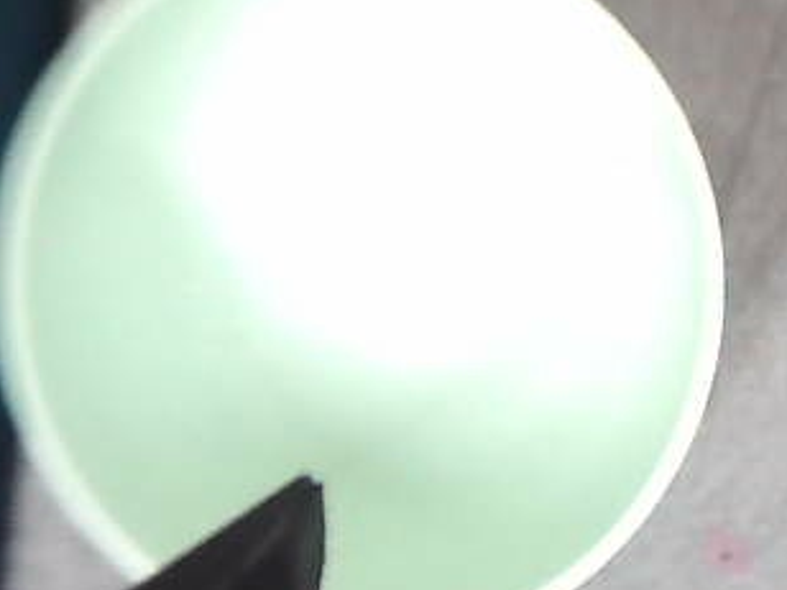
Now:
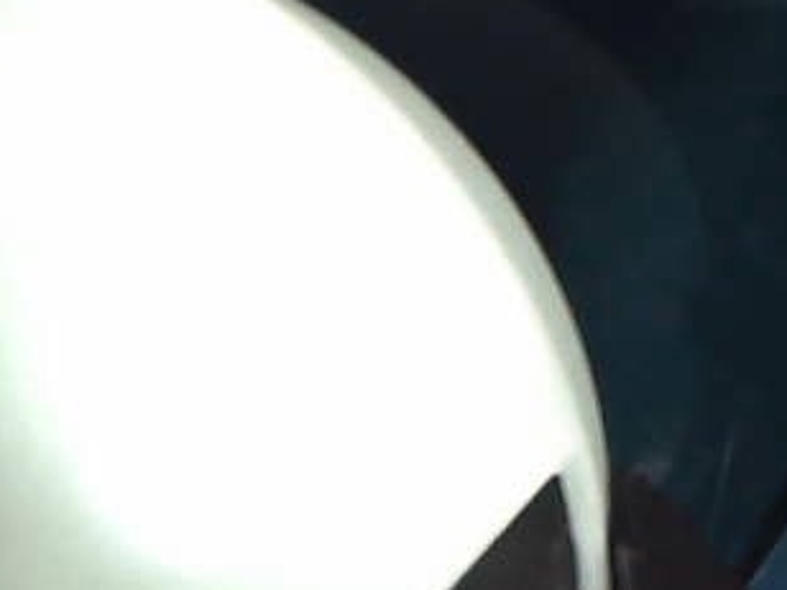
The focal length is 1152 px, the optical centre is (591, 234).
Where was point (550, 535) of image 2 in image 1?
on the gripper
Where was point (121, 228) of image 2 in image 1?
out of view
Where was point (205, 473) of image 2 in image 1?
out of view
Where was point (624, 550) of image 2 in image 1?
on the gripper
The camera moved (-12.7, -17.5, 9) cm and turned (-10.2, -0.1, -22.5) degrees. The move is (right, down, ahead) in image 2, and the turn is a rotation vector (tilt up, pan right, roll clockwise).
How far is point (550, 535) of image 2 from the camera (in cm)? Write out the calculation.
In image 1: it moves with the camera, so can't triangulate
Depth by eye ≈ 10.8 cm
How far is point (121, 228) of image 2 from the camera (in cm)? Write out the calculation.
In image 1: out of view, so can't triangulate
Depth by eye ≈ 15.3 cm
